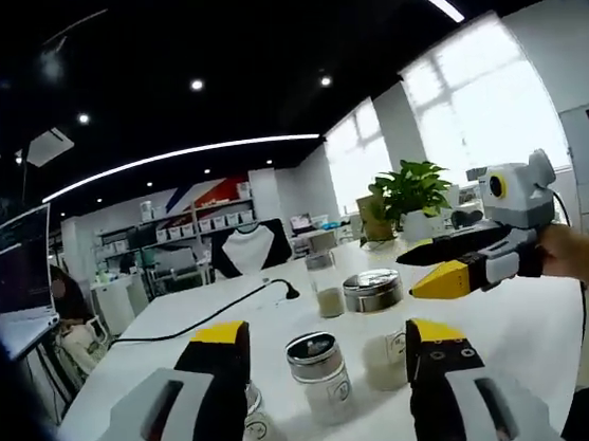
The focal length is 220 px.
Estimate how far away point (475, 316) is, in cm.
25.1
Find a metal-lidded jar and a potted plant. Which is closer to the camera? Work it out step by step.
Metal-lidded jar: pixel (372, 289), depth ≈ 17.3 cm
Potted plant: pixel (409, 194), depth ≈ 92.9 cm
Compare the depths: 17.3 < 92.9
Closer to the camera: metal-lidded jar
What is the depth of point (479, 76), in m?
1.557
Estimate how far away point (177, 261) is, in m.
3.918
